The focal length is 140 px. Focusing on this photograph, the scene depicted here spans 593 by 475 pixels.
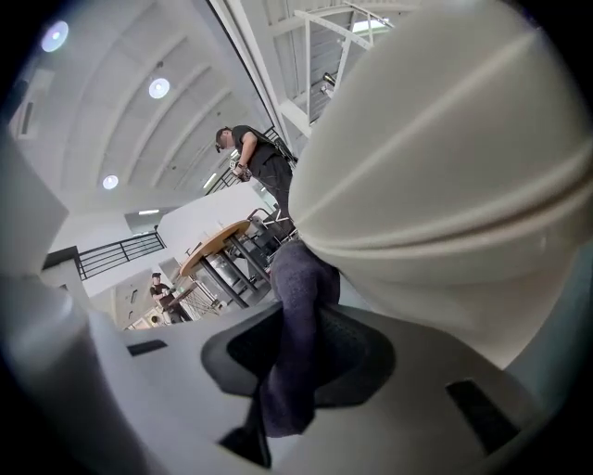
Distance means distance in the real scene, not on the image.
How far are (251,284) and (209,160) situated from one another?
743.6cm

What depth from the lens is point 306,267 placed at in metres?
0.11

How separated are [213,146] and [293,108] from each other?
18.071 ft

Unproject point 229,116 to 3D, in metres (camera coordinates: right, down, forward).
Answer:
(-2.999, -5.100, 4.692)

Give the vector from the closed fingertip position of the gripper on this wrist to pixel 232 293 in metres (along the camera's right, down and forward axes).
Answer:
(-0.685, 0.589, 1.216)

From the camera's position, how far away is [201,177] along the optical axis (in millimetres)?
6664

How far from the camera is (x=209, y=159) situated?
238.65 inches

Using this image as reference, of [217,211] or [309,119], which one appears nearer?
[309,119]

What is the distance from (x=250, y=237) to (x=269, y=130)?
4508 millimetres

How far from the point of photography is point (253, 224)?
2.86 m

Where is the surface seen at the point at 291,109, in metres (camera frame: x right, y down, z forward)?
(-0.127, -2.465, 2.239)

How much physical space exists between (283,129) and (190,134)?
4114 mm

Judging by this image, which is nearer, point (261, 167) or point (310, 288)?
point (310, 288)

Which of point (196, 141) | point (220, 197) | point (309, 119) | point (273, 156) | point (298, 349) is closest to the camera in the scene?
point (298, 349)

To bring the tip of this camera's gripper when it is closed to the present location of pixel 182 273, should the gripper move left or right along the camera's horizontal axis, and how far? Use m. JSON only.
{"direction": "left", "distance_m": 1.113}

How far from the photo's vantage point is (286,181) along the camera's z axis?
3.937ft

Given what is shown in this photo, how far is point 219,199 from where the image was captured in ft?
11.99

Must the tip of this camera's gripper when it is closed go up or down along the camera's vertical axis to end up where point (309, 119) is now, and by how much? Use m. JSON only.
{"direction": "up", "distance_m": 2.013}

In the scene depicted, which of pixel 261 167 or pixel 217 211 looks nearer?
pixel 261 167

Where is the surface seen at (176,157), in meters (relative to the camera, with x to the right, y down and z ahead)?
(-5.221, -3.252, 4.431)

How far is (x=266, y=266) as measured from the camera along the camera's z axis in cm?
212.7

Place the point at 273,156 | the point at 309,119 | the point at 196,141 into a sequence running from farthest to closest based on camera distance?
the point at 196,141 → the point at 309,119 → the point at 273,156

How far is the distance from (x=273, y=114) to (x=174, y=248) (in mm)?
5039

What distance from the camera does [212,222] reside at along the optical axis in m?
3.68

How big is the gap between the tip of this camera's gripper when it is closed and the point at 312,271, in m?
0.03

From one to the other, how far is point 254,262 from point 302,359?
152.9cm

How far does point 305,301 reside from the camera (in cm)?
9.7
